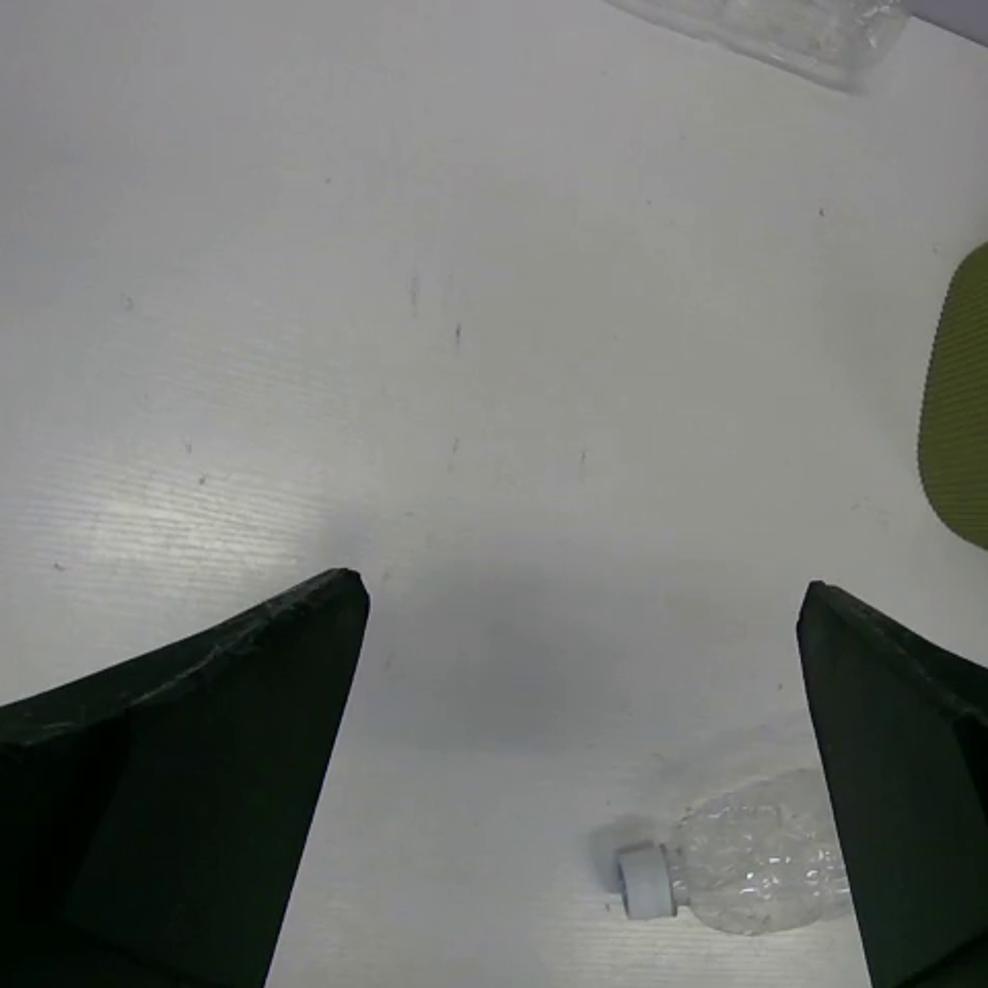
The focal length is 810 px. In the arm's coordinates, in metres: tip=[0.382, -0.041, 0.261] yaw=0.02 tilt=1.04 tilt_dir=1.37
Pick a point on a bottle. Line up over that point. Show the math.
Bottle: pixel (756, 865)
Going straight down, the gripper lands at: (420, 595)
Offset right in the picture ~ 0.171 m
Offset up in the picture ~ -0.136 m
Picture right, in the arm's axes = (cos(yaw), sin(yaw)) = (cos(0.02), sin(0.02)) = (1.000, 0.020)
Picture up, in the arm's axes = (-sin(yaw), cos(yaw)) = (-0.020, 1.000)
Move = offset right * picture right + offset up * picture up = 0.171 * (1.000, 0.020) + (-0.136) * (-0.020, 1.000) = (0.174, -0.133) m
Target = tip + move = (0.382, -0.041) + (0.174, -0.133) = (0.556, -0.174) m
Distance to move = sqrt(0.174**2 + (-0.133)**2) = 0.219 m
Lined up before moving (within 0.02 m)? 0.219 >= 0.02, so no
